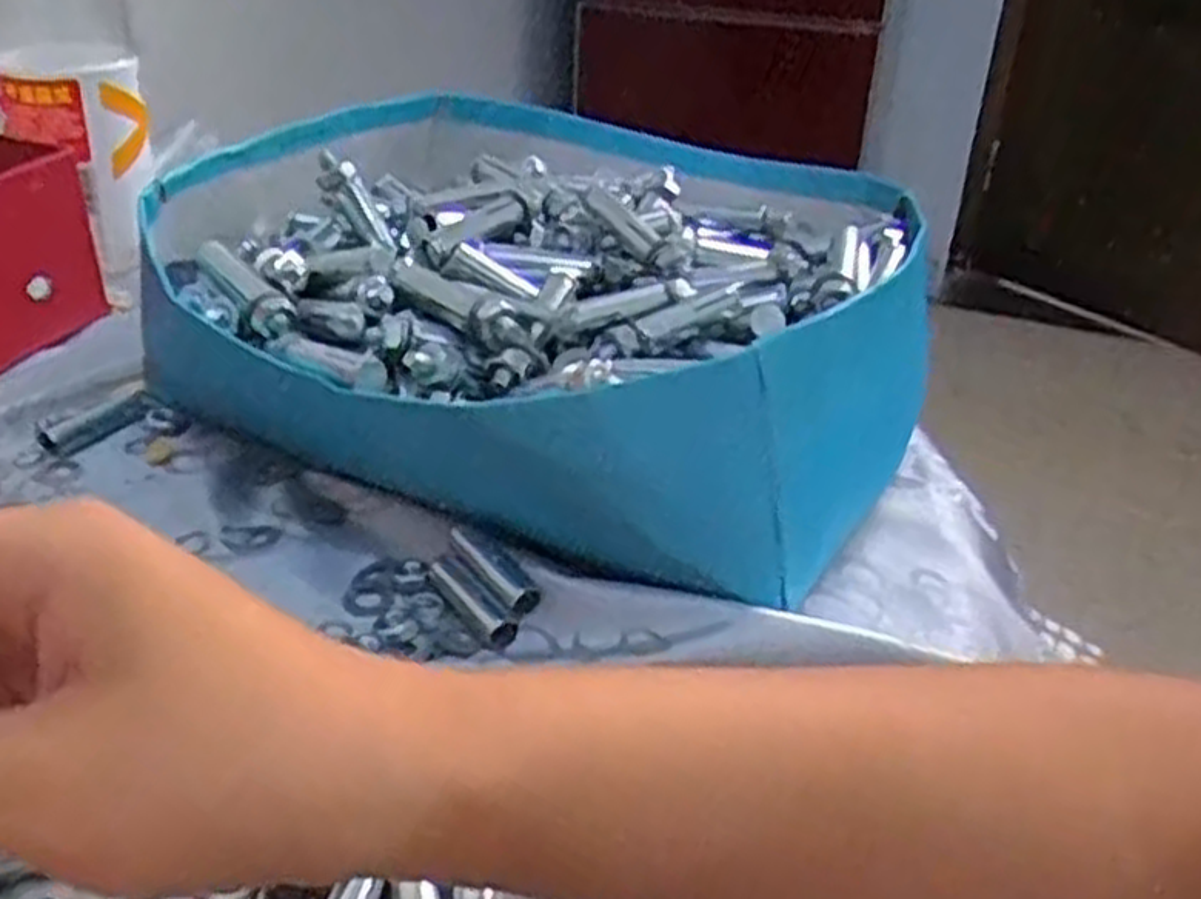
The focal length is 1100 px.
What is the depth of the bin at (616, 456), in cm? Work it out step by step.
Edges: (140, 251), (923, 406)
Physical span ≈ 32.1 cm
Span in pixels = √((923 − 140)² + (406 − 251)²) = 798 px
Distance = focal length × physical span ÷ span in pixels = 1100 × 32.1 ÷ 798 = 44.2 cm
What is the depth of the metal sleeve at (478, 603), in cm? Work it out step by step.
Edges: (429, 563), (508, 645)
Physical span ≈ 3.6 cm
Span in pixels = √((508 − 429)² + (645 − 563)²) = 114 px
Distance = focal length × physical span ÷ span in pixels = 1100 × 3.6 ÷ 114 = 34.7 cm
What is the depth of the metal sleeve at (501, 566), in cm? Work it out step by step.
Edges: (453, 526), (534, 608)
Physical span ≈ 3.7 cm
Span in pixels = √((534 − 453)² + (608 − 526)²) = 115 px
Distance = focal length × physical span ÷ span in pixels = 1100 × 3.7 ÷ 115 = 35.4 cm
